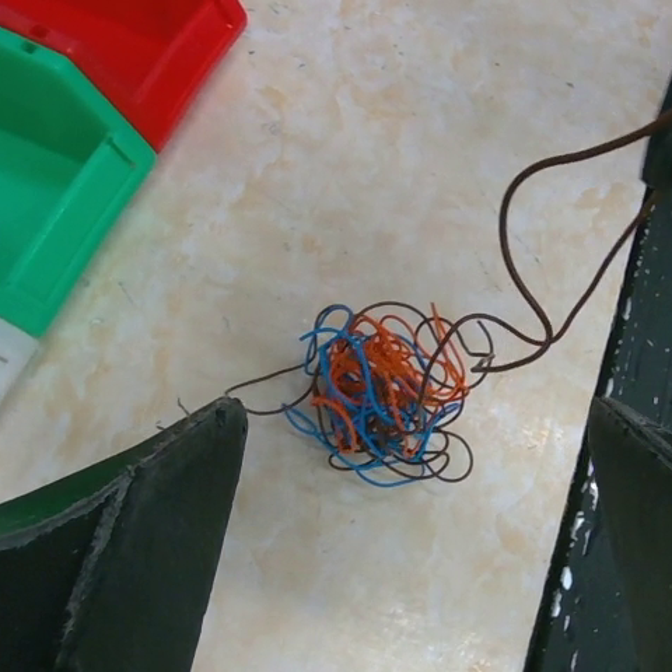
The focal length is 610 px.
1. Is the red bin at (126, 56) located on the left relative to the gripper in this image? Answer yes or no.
yes
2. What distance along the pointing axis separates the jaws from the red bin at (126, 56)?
I'd say 30.5 centimeters.
